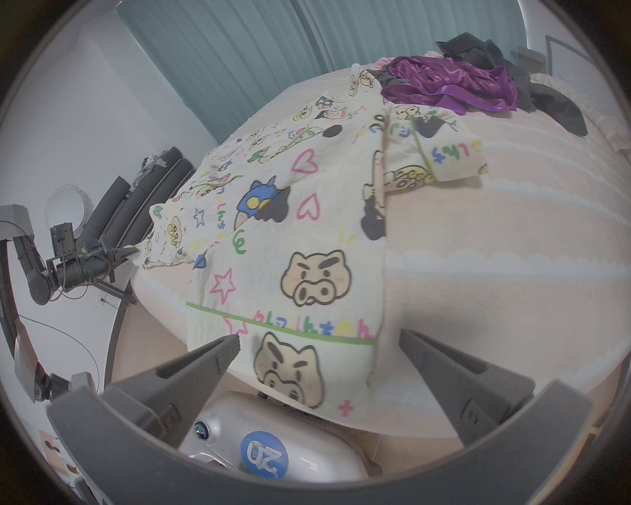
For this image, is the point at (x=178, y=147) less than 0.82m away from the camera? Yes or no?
no
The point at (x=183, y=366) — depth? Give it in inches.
1.9in
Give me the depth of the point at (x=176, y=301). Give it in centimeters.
14.8cm
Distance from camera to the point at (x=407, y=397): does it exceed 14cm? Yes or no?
no
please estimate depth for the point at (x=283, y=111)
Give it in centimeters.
42.4cm
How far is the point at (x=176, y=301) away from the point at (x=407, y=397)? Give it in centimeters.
21.5cm
